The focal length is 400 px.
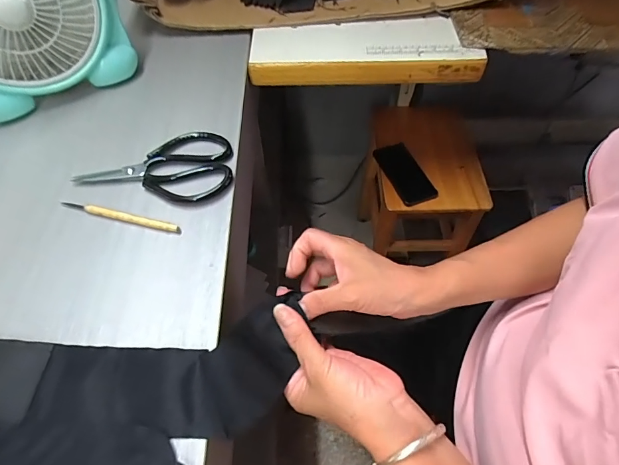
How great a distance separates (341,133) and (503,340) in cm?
106.1

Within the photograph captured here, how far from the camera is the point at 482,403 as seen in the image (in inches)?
14.89

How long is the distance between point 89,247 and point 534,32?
66.9cm

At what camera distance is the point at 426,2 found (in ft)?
2.070

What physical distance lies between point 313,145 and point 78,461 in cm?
117.8

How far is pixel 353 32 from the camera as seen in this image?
2.098 ft

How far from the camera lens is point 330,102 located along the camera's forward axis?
1222 millimetres

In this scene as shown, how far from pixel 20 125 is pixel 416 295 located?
1.809 ft

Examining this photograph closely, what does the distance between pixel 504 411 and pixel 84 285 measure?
0.419 m

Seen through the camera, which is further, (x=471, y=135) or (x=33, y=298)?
(x=471, y=135)

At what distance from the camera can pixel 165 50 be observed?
606 millimetres

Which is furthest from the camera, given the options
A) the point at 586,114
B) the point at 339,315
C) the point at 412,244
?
the point at 586,114

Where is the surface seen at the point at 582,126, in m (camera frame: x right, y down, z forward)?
(0.769, -0.299, 1.130)

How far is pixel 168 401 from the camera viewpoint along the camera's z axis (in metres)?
0.335

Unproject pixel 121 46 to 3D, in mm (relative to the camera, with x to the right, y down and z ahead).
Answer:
(-262, -258, 557)

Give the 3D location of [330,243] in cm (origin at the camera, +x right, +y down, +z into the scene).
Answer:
(2.0, 1.0, 38.1)

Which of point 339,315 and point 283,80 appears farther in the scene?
point 283,80

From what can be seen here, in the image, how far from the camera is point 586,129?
44.73 inches

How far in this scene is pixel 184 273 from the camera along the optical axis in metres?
0.410

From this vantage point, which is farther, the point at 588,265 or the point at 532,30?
the point at 532,30

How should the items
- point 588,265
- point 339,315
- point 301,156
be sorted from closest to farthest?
1. point 588,265
2. point 339,315
3. point 301,156

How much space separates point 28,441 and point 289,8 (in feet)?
2.143

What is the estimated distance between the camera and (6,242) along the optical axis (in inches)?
17.28
